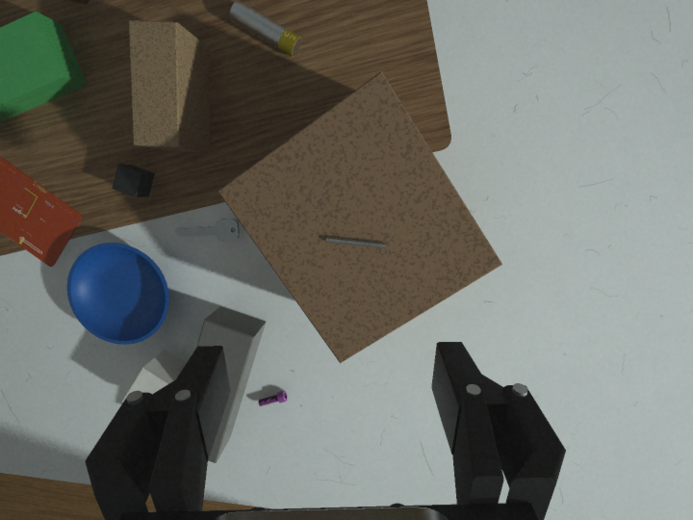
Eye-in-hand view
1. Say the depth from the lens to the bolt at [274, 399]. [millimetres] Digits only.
343
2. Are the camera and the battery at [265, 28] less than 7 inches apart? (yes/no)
no
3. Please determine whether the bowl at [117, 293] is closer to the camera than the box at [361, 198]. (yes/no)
no
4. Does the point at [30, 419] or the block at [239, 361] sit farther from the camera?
point at [30, 419]
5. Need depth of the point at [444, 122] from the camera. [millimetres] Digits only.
299
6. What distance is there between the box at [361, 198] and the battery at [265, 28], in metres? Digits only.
0.149
